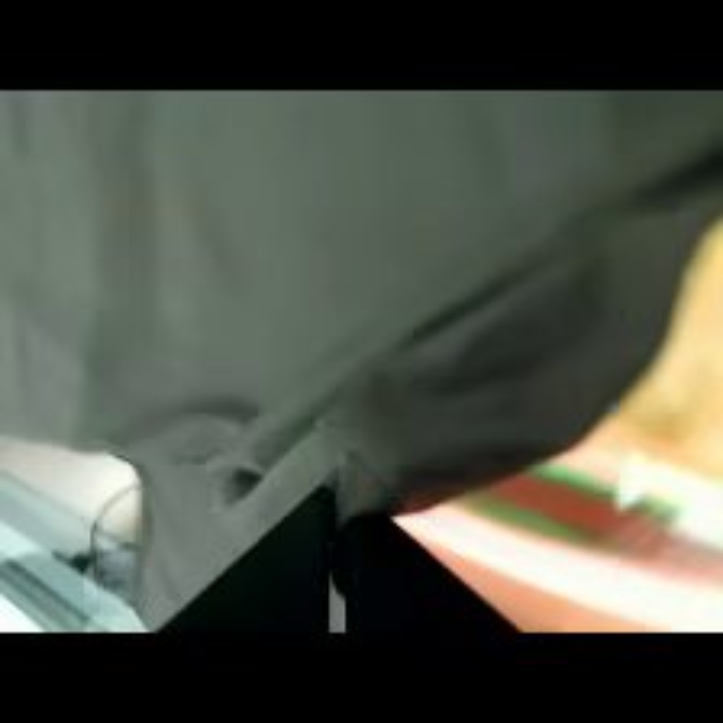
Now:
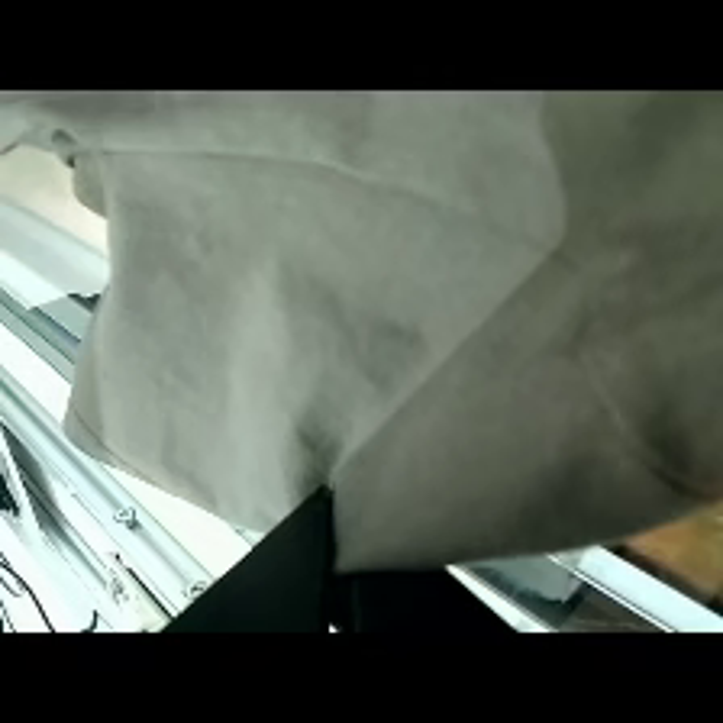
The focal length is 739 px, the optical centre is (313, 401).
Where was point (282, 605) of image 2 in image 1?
on the gripper
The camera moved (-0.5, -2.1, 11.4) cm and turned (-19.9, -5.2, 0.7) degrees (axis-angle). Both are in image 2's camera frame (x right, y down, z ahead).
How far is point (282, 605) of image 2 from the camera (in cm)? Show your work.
Match in image 1: it moves with the camera, so can't triangulate
Estimated depth ≈ 10.9 cm
